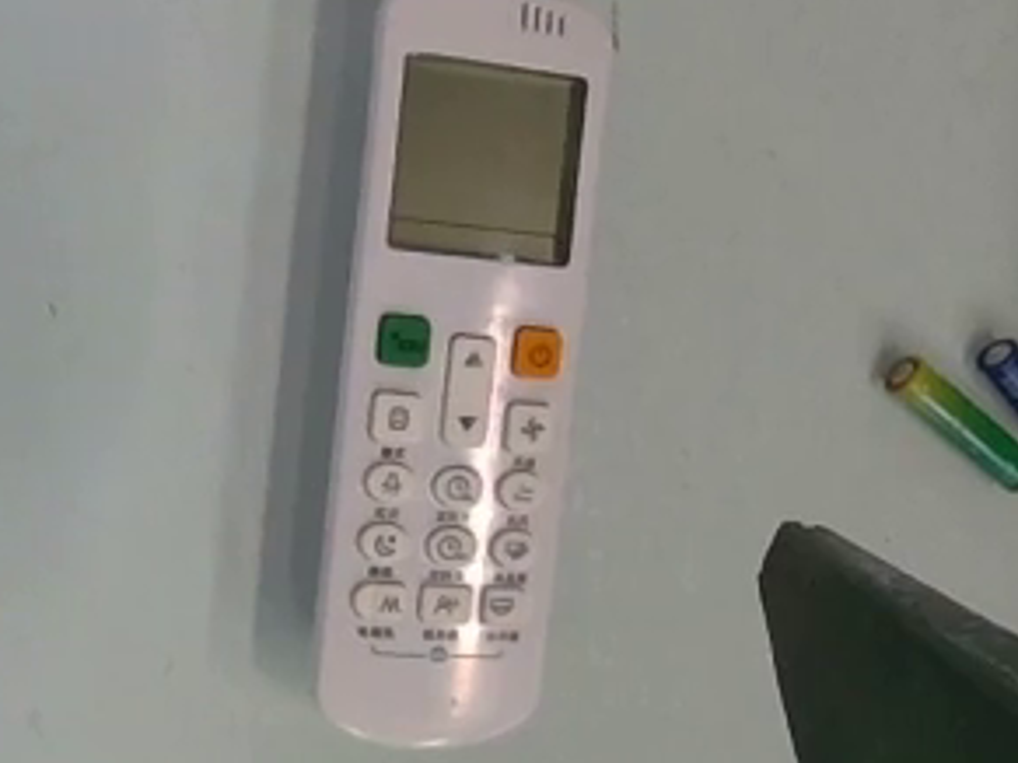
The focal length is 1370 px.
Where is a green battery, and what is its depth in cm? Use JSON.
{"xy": [946, 411], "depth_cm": 29.9}
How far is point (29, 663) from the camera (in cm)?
25.0
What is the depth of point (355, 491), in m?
0.248
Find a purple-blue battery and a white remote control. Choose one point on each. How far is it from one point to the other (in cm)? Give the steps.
Purple-blue battery: at (1002, 358), depth ≈ 30.5 cm
White remote control: at (488, 106), depth ≈ 24.6 cm
Gap across the image ≈ 12.8 cm
Depth gap = 30.5 - 24.6 = 5.9 cm
Total distance = √(gap across the image² + depth gap²) = √(12.8² + 5.9²) = 14.1 cm
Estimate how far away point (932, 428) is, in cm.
30.7
